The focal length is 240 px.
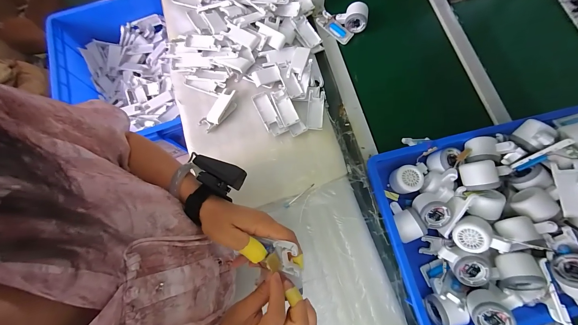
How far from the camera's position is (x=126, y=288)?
8.48 inches

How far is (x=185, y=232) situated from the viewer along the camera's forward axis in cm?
29.7

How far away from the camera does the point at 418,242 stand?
0.525 metres

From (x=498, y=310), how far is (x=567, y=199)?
9.19 inches

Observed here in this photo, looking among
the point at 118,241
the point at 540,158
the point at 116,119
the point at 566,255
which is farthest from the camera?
the point at 540,158

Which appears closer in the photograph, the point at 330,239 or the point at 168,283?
the point at 168,283

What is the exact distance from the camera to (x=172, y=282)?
25.8 centimetres

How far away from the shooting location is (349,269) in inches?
20.35

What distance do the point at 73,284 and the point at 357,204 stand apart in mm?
490

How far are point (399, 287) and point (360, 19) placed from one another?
25.85 inches

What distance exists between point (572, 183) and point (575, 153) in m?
0.066

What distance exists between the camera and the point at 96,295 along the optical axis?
192 mm

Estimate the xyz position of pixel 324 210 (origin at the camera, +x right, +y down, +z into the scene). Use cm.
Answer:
(8.1, 11.0, 55.4)

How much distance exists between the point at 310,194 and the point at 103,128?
396 mm

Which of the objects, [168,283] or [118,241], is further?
[168,283]

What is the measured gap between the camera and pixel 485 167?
0.470 m

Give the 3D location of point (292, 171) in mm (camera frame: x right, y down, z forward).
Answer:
(8, 21, 569)

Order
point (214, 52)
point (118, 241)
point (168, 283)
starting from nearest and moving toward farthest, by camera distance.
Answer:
point (118, 241), point (168, 283), point (214, 52)

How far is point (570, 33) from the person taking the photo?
0.684 meters

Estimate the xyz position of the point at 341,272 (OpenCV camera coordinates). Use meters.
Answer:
(0.111, 0.233, 0.519)

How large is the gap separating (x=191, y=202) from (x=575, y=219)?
0.654 metres

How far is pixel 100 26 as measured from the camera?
33.71 inches
